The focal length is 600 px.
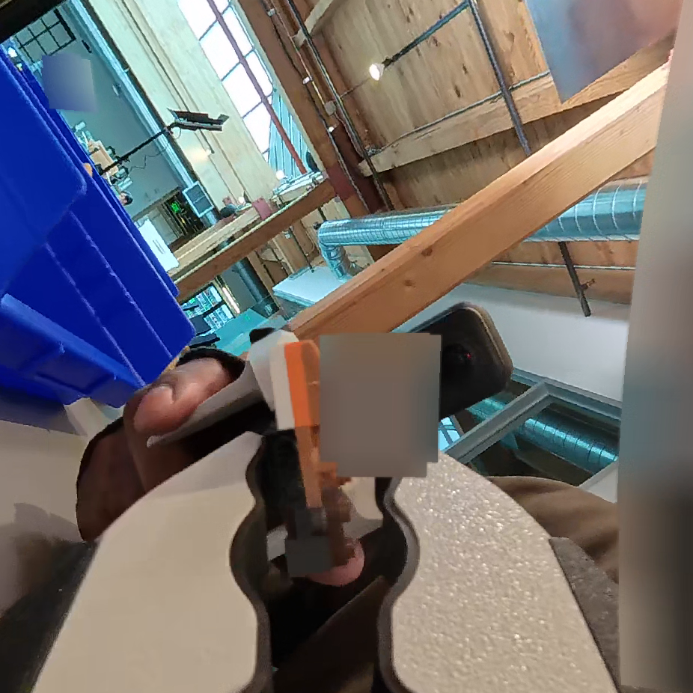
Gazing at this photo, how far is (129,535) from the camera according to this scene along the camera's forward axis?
9.0cm

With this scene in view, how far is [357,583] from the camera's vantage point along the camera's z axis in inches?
16.51

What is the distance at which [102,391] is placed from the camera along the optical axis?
14.68 inches

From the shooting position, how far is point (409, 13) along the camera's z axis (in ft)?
16.679

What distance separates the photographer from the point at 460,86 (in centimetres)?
498.0

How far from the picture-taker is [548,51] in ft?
7.522
